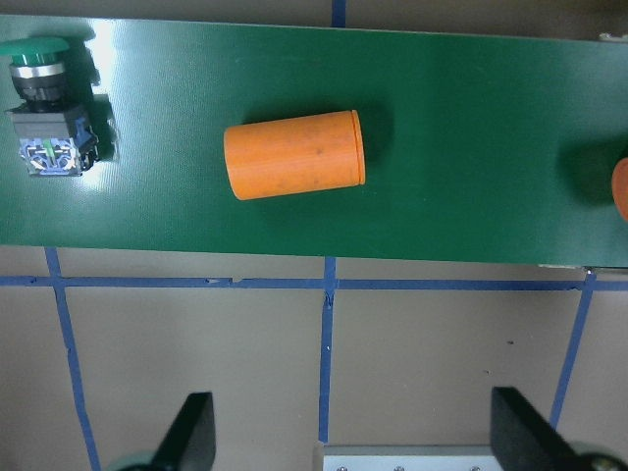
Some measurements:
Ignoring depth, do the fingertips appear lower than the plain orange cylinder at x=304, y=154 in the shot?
Yes.
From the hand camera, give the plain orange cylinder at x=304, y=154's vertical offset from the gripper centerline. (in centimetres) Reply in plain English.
Moving 9.2 centimetres up aligns it.
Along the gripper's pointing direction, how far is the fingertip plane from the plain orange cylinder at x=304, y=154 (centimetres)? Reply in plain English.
The plain orange cylinder at x=304, y=154: 11.4 centimetres.
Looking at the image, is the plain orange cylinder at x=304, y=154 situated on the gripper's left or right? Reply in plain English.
That's left.
